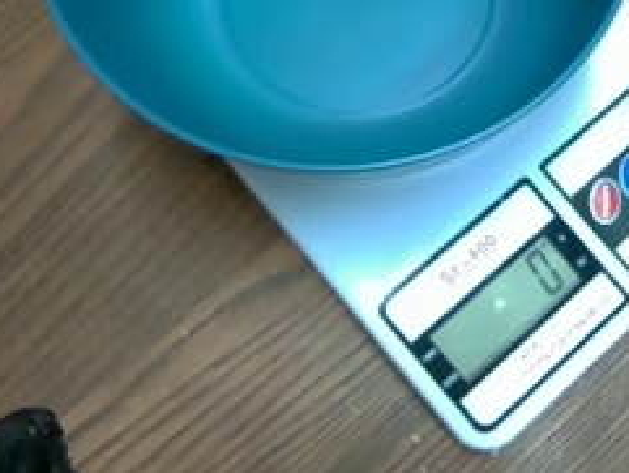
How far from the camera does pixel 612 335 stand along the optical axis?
27.7 centimetres

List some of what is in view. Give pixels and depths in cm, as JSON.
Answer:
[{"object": "display", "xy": [512, 293], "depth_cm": 28.0}]

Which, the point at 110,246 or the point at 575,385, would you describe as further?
the point at 110,246

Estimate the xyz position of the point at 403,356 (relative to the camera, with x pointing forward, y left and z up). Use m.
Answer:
(0.280, -0.030, -0.039)

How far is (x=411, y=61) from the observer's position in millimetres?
283

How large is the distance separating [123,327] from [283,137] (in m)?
0.094

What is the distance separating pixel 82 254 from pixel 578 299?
17.4 cm

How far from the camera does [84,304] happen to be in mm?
318

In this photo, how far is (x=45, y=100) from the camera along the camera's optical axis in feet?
1.107

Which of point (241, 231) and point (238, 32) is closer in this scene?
point (238, 32)

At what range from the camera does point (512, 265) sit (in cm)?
28.1

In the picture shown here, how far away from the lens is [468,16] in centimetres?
28.3

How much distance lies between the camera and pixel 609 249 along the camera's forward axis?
279mm

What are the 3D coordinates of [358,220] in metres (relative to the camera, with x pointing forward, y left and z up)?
(0.289, -0.016, 0.005)

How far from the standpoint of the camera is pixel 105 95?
33.4cm

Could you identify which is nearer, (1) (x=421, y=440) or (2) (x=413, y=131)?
(2) (x=413, y=131)

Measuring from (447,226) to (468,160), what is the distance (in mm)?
24
